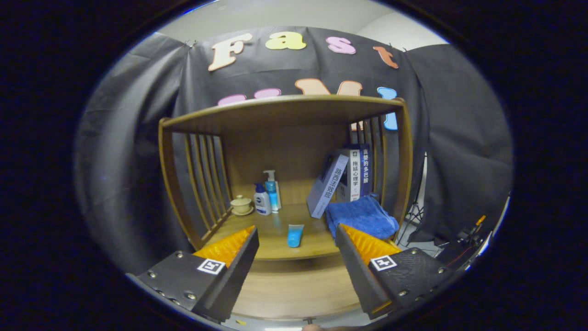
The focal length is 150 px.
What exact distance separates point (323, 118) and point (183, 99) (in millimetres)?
734

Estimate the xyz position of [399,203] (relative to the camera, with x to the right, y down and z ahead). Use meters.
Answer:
(0.249, 0.089, 0.299)

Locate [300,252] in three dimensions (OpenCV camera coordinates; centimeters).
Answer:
(0.7, 22.5, 31.9)

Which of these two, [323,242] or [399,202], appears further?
[323,242]

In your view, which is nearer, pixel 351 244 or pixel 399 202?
pixel 351 244

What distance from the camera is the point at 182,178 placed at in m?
0.574

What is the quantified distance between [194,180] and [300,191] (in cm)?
41.7

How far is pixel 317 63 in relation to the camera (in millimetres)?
570

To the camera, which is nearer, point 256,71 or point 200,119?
point 200,119

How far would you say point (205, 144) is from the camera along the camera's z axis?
41.9cm

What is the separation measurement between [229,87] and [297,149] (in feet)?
1.656

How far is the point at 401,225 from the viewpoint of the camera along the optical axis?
0.958ft

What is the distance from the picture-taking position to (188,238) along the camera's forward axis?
267 mm

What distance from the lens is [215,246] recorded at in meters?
0.093

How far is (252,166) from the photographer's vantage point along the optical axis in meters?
0.593

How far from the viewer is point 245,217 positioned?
0.518 m

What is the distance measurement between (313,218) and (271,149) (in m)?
0.339
